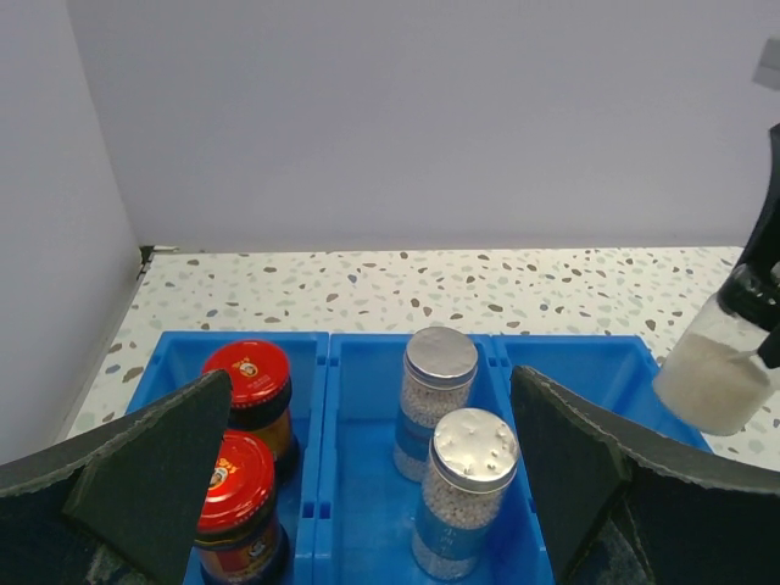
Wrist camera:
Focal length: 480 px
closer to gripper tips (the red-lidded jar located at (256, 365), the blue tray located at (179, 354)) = The red-lidded jar.
